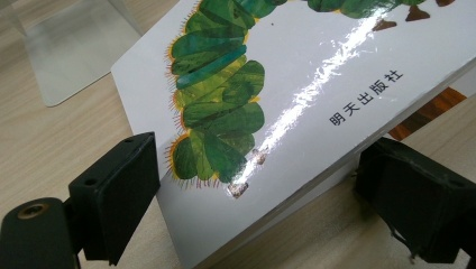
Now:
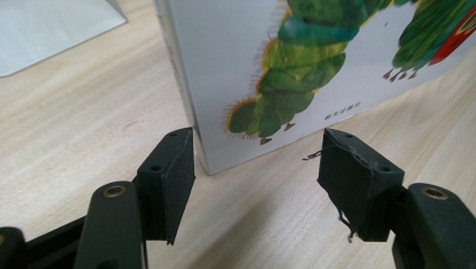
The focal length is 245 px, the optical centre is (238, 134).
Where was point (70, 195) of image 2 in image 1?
hidden
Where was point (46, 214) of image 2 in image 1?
hidden
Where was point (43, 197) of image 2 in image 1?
hidden
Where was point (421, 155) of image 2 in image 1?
out of view
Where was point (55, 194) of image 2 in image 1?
hidden
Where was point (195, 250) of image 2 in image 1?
out of view
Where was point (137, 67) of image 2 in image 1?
hidden
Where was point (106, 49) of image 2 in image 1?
hidden
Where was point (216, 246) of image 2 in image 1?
out of view
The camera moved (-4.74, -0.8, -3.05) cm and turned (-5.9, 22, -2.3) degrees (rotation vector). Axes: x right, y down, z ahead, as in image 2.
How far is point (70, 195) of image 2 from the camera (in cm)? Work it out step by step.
Match in image 1: hidden, so can't triangulate
Estimated depth: about 11.6 cm
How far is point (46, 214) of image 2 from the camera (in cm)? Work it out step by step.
Match in image 1: hidden, so can't triangulate
Estimated depth: about 11.1 cm
